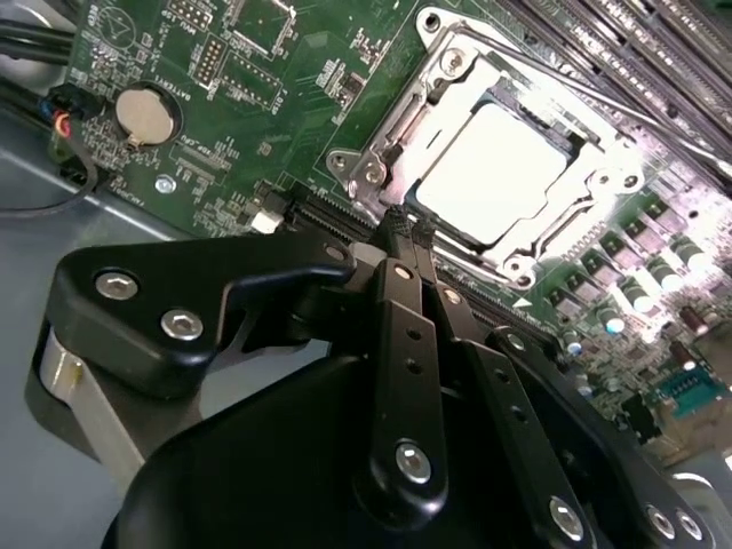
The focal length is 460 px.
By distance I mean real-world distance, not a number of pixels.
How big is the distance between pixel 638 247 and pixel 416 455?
159mm

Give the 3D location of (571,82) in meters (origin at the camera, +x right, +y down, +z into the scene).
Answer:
(0.068, -0.063, 0.149)

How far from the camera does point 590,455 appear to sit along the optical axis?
0.295ft

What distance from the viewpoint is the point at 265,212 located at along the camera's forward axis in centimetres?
16.4

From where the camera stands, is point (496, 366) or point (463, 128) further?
point (463, 128)

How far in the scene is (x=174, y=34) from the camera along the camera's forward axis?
5.83 inches

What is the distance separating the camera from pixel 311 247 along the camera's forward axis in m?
0.111

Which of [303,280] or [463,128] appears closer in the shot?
[303,280]

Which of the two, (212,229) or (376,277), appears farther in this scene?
(212,229)

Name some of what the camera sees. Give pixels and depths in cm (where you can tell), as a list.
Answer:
- thin wire lever [575, 85]
- cpu cover [427, 108]: 15.1 cm
- coin battery [146, 116]: 15.8 cm

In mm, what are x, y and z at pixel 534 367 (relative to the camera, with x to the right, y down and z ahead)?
(41, 23, 108)

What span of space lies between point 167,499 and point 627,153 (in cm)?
17.5

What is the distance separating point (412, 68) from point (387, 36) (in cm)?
1.3

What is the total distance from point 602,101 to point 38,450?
27.0cm

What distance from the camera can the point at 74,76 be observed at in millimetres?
157

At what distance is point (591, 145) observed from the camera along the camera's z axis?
0.156m

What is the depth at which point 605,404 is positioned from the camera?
0.238 m

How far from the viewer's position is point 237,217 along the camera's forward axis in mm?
185
